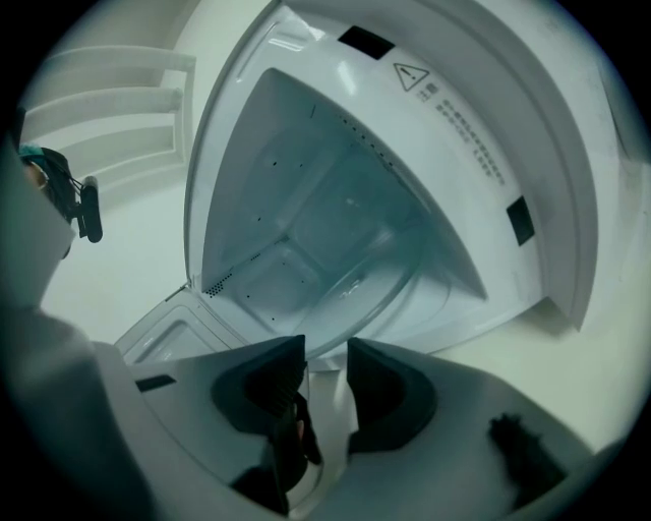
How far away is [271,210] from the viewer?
252 mm

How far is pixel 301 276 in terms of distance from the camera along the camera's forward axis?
15.30 inches

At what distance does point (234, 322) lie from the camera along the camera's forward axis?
0.219m

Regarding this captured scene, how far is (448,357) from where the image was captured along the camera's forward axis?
9.9 cm

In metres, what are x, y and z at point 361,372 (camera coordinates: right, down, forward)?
(0.020, 0.066, 0.080)

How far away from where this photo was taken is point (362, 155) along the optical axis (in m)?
0.249

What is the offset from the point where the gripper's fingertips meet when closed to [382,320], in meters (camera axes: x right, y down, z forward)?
(0.067, 0.008, 0.048)

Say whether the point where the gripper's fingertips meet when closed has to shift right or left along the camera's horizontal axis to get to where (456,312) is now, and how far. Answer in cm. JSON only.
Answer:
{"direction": "right", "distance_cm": 9.4}

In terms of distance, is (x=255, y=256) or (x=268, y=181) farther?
(x=255, y=256)

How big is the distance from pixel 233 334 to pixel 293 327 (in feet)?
0.375

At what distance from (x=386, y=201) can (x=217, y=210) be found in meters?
0.283

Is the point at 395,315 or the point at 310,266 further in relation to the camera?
the point at 310,266

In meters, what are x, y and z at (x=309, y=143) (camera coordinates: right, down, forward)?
(-0.024, -0.160, 0.175)

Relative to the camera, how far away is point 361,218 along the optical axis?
319 millimetres

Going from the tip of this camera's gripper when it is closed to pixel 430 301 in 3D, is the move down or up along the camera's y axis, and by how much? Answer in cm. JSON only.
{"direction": "up", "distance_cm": 2.1}

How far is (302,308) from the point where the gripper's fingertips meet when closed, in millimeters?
237

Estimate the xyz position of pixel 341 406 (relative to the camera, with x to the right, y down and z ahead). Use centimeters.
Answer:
(1.6, 17.0, 14.3)

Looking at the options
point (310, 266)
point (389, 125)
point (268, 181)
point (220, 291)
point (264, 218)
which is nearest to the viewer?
point (389, 125)

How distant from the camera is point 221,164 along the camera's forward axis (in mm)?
78

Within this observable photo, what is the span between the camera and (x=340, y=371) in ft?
0.611

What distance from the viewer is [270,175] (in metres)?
0.173

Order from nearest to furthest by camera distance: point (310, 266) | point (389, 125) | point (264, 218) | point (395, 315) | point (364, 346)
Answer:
point (389, 125), point (364, 346), point (395, 315), point (264, 218), point (310, 266)

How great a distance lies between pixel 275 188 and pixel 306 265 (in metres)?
0.235

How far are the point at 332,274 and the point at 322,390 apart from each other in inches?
10.93

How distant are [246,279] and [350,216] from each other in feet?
0.822

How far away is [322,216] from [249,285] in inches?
8.57

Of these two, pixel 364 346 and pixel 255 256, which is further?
pixel 255 256
